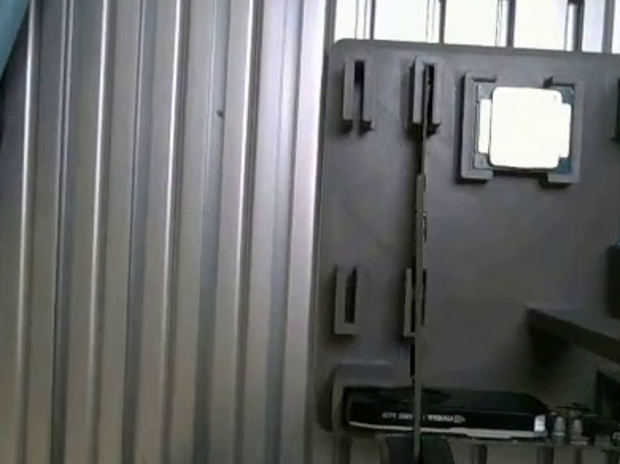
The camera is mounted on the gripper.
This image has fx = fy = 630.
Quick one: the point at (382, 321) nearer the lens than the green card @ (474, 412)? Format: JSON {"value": false}
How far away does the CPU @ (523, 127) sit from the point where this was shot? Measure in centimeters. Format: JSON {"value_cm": 32.8}
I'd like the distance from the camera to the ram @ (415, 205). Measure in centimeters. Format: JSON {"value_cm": 34.2}
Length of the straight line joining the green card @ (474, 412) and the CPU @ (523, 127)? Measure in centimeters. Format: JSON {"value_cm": 15.3}
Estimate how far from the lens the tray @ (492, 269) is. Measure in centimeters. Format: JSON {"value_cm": 33.9}
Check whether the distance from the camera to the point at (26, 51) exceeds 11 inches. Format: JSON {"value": true}
